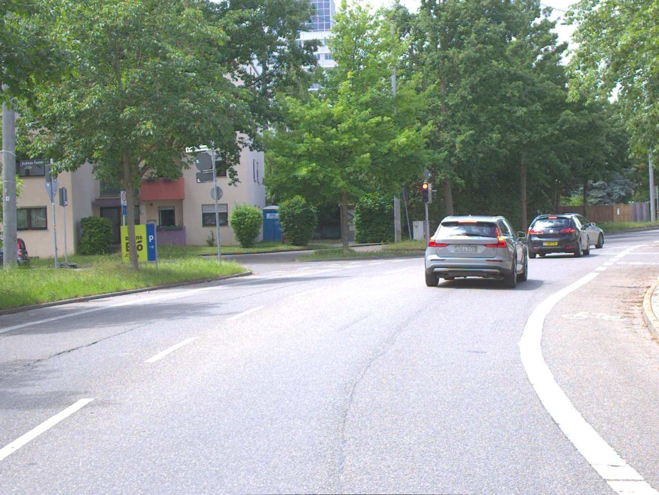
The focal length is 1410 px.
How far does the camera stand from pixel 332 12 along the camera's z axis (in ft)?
216

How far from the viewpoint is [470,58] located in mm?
68710

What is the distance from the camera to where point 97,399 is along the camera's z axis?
12089 millimetres

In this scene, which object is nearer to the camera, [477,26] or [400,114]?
[400,114]

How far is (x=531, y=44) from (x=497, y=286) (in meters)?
46.6

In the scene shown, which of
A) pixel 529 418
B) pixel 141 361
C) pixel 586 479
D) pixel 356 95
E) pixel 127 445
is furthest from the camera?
pixel 356 95

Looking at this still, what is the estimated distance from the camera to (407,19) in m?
75.7

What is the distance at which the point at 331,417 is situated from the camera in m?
10.8

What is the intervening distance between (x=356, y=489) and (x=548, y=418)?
331 centimetres

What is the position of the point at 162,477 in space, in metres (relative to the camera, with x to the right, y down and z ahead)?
(-1.00, 1.37, 8.52)

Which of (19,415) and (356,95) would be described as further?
(356,95)

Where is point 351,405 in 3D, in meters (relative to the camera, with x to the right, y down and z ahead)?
(0.18, 1.28, 11.56)

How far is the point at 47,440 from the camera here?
9.95 m

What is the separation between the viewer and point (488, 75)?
6879cm

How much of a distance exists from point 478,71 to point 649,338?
5209 centimetres

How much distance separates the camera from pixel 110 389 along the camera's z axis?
1272 centimetres

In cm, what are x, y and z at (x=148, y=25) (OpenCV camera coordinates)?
(-488, -594, 3814)

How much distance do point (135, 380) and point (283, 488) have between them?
567 centimetres

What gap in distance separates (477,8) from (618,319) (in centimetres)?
5150

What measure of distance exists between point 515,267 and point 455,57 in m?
43.3

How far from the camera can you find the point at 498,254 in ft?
92.5

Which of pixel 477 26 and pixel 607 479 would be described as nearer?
pixel 607 479

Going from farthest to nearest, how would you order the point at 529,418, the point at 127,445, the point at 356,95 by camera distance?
the point at 356,95, the point at 529,418, the point at 127,445
